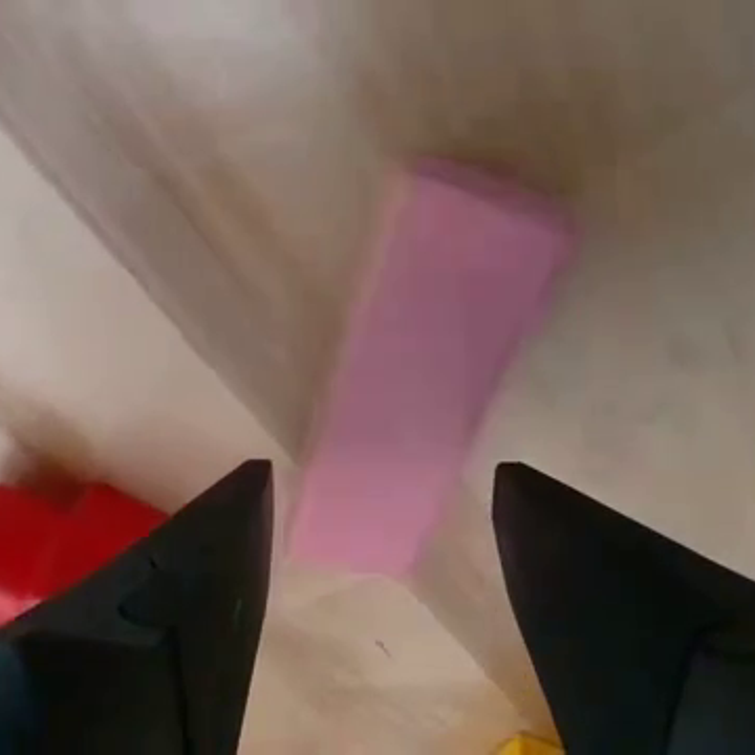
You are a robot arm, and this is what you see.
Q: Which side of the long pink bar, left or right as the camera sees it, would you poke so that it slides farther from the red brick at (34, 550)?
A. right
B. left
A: B. left
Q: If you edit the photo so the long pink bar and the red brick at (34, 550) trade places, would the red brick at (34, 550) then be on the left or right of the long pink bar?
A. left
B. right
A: B. right
